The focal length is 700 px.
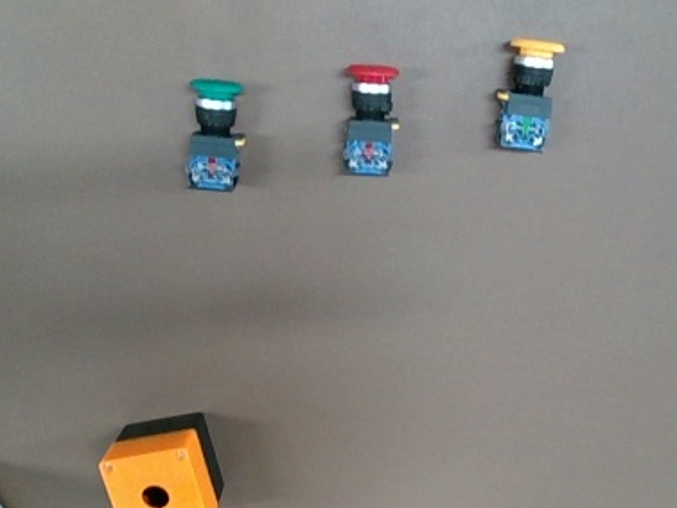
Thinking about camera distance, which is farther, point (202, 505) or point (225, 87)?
point (202, 505)

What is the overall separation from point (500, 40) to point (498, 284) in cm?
18.9

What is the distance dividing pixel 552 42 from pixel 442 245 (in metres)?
0.173

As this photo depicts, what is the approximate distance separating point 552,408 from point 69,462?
1.403 ft

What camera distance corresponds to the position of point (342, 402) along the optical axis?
59.5cm

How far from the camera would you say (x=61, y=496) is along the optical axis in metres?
0.624

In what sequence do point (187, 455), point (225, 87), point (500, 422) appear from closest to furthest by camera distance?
point (225, 87) < point (187, 455) < point (500, 422)

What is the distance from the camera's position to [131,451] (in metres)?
0.555

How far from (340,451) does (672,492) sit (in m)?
0.311

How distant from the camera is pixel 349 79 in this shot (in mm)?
529

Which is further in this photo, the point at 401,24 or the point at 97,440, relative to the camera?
the point at 97,440

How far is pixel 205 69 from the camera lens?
53.1 centimetres

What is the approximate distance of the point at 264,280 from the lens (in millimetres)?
570

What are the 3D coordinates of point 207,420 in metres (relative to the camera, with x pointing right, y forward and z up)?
(-0.113, 0.603, -0.145)

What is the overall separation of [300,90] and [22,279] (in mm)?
271

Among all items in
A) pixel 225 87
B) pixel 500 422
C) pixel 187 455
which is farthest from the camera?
pixel 500 422

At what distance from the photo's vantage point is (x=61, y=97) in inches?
21.26

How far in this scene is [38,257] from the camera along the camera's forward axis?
572mm

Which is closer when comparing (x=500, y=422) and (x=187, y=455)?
(x=187, y=455)

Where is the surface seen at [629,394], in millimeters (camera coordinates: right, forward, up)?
(254, 585, -122)

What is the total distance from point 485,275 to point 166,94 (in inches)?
11.21

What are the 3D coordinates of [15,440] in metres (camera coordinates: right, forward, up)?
(-0.281, 0.612, -0.163)

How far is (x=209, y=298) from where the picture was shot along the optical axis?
57.6 cm
